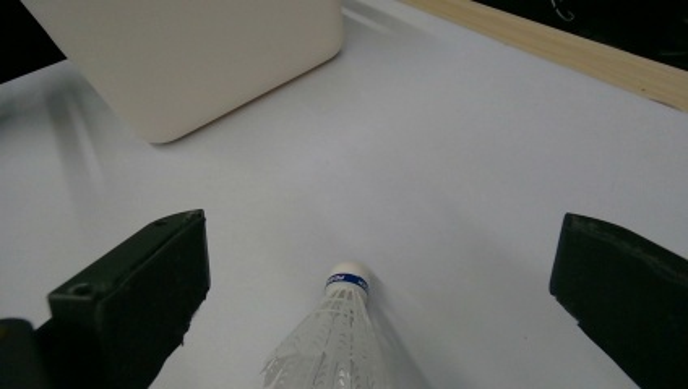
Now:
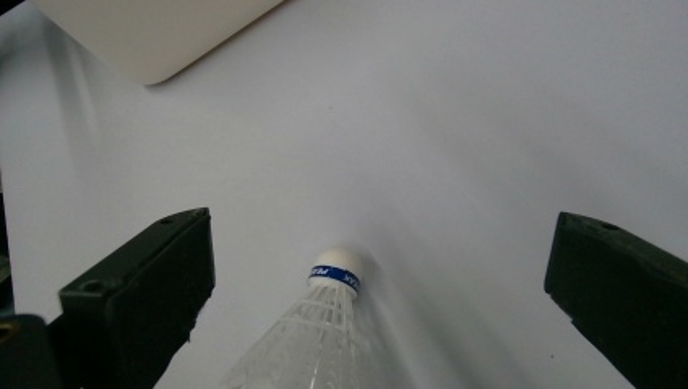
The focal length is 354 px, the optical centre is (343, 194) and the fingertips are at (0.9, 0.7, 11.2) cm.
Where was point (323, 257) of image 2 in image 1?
[337, 268]
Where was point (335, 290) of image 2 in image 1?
[351, 292]
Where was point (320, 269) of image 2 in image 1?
[337, 277]
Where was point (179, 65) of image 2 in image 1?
[189, 128]
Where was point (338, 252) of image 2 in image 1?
[349, 263]
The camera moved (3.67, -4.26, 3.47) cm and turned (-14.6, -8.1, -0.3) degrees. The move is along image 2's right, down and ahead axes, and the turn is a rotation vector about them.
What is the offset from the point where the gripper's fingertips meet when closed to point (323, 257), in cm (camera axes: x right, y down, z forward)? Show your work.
In image 1: (337, 268)
Lens distortion: small
With the camera's turn undone = (337, 268) rotated by (14.6, 8.1, 0.3) degrees = (387, 177)
Disparity in y = 177 − 257 = -80 px
Pixels from centre = 177 − 194 = -17 px
Depth = (focal length × move down − pixels from centre × move ahead) / disparity = (354 × (-4.26) − (-17) × 3.47) / (-80) = (-1508.04 − (-58.99)) / (-80) = -1449.05 / (-80) = 18.1 cm
Right of the camera = (x − centre x) × depth / focal length = (323 − 343) × 18.1 / 354 = -1.0 cm
Down from the camera = (y − centre y) × depth / focal length = (257 − 194) × 18.1 / 354 = 3.2 cm
From the fingertips = (right, down, depth) − fingertips = (-1.0, 3.2, 18.1) − (0.9, 0.7, 11.2) = (-1.9, 2.5, 6.9) cm
Between the fingers? no
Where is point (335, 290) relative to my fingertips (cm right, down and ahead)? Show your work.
In image 1: (351, 292)
Lens distortion: small
With the camera's turn undone = (351, 292) rotated by (14.6, 8.1, 0.3) degrees = (400, 200)
Disparity in y = 200 − 290 = -90 px
Pixels from centre = 200 − 194 = 6 px
Depth = (focal length × move down − pixels from centre × move ahead) / disparity = (354 × (-4.26) − 6 × 3.47) / (-90) = (-1508.04 − 20.82) / (-90) = -1528.86 / (-90) = 17.0 cm
Right of the camera = (x − centre x) × depth / focal length = (335 − 343) × 17.0 / 354 = -0.4 cm
Down from the camera = (y − centre y) × depth / focal length = (290 − 194) × 17.0 / 354 = 4.6 cm
From the fingertips = (right, down, depth) − fingertips = (-0.4, 4.6, 17.0) − (0.9, 0.7, 11.2) = (-1.3, 3.9, 5.8) cm
Between the fingers? no
